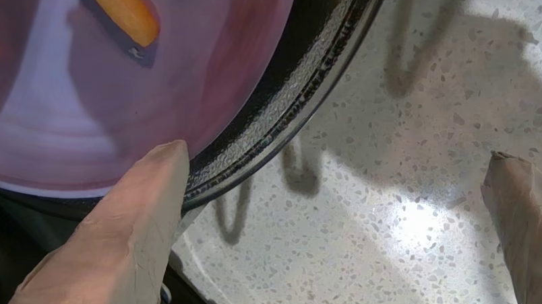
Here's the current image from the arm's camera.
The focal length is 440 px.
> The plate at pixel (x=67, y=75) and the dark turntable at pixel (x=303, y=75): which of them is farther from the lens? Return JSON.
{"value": "plate"}
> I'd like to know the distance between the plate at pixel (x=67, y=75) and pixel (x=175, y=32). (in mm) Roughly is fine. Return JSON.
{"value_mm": 56}
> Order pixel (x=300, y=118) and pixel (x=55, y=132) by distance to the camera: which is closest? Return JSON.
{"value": "pixel (x=300, y=118)"}
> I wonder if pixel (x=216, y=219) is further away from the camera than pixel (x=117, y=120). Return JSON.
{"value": true}
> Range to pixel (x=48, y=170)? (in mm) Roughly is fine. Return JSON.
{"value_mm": 181}
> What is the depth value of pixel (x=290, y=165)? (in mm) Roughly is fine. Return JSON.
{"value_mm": 217}
